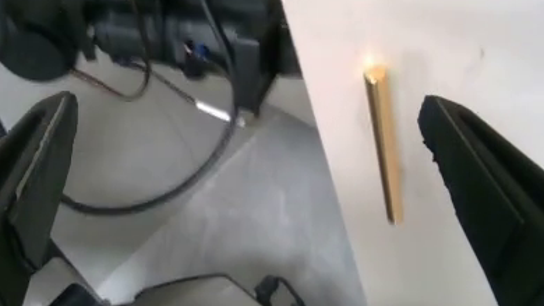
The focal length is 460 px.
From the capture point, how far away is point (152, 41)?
0.32 m

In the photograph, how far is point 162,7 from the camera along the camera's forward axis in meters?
0.30

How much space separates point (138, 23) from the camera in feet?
1.00

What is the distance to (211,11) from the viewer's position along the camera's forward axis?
292 mm

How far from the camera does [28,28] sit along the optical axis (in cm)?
30.4

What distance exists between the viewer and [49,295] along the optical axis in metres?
0.56

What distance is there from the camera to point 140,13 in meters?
0.30

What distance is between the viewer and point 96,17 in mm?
312

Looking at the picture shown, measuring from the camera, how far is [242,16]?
0.29 meters
